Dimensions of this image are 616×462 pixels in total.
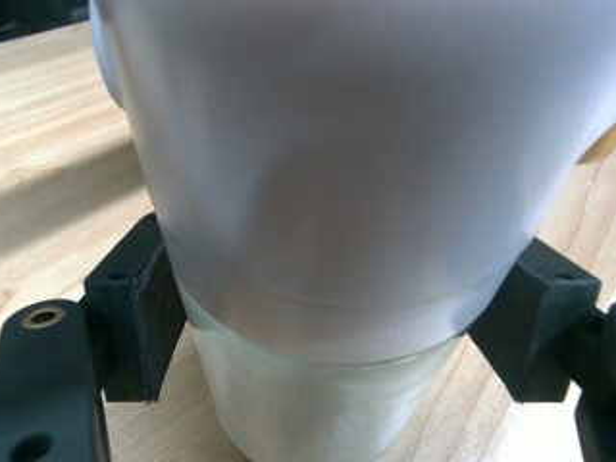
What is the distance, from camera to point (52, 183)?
0.769 ft

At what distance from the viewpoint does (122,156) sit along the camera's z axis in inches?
10.20

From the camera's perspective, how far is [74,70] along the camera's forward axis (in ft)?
1.074

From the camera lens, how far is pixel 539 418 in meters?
0.166

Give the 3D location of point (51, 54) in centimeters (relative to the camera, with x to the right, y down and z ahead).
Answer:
(-22.0, -15.1, 34.3)

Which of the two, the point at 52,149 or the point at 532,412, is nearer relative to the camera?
the point at 532,412

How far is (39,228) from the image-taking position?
0.692 feet

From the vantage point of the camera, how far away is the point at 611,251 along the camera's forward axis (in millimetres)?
237

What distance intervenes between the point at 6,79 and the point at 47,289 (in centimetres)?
22.3

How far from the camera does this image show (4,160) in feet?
0.804

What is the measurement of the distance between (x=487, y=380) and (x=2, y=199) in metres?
0.261

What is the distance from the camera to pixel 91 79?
320 mm

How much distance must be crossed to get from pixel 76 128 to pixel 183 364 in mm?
196

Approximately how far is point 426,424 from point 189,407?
0.296 ft

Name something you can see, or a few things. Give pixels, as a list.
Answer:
- white-lidded jar (339, 220)

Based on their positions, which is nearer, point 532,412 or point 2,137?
point 532,412

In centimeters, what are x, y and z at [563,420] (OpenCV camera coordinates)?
(9.8, 7.3, 16.6)
